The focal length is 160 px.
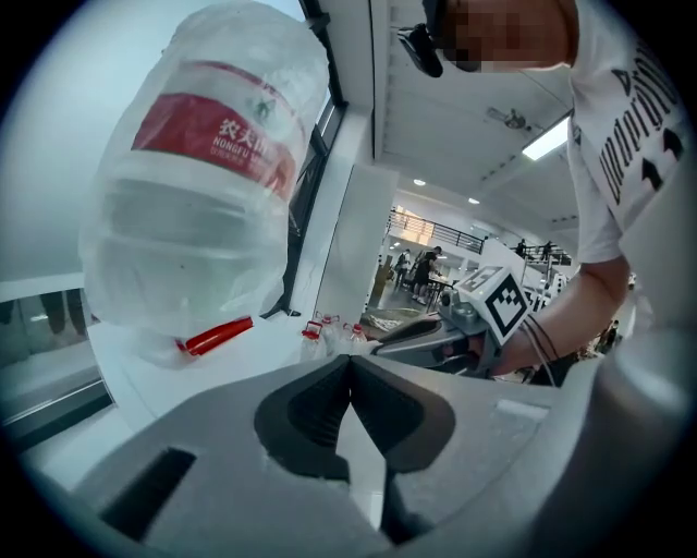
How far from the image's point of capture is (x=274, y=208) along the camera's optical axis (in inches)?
6.92

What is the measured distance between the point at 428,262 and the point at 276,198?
15.800 ft

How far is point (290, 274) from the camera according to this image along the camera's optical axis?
1461mm

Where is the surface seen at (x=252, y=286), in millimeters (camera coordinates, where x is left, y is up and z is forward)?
(118, -12, 187)

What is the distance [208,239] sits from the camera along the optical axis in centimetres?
12.1

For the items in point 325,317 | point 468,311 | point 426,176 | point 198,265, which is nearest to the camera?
point 198,265

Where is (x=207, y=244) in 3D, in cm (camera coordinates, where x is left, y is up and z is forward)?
(12.8, 2.9, 12.2)

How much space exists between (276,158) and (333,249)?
4.202 ft

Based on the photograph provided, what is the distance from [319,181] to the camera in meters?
1.359

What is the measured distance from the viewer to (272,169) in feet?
0.485

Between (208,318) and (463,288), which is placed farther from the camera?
(463,288)

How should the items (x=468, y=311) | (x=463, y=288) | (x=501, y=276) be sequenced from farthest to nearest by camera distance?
1. (x=463, y=288)
2. (x=468, y=311)
3. (x=501, y=276)

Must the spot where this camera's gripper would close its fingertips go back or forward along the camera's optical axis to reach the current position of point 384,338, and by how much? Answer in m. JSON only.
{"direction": "forward", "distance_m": 0.095}

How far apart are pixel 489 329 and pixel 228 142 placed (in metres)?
0.310

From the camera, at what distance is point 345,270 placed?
1.425 m

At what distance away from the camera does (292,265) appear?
1450 millimetres

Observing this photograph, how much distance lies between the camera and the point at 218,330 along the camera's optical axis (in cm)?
16.7

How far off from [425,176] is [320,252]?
2.376 metres

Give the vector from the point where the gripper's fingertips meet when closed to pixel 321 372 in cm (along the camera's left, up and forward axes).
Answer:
(2.3, -0.1, -2.4)

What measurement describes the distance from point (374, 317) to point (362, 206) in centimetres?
111.0

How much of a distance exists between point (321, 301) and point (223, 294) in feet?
4.375

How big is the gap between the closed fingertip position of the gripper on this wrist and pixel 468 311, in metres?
0.148

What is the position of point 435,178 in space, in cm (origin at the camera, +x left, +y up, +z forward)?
(-149.5, 168.6, 238.5)

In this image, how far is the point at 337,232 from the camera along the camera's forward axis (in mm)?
1404

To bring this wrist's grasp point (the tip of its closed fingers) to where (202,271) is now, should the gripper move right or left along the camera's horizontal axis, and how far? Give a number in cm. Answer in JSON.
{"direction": "left", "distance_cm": 14.5}

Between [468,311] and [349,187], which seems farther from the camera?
[349,187]
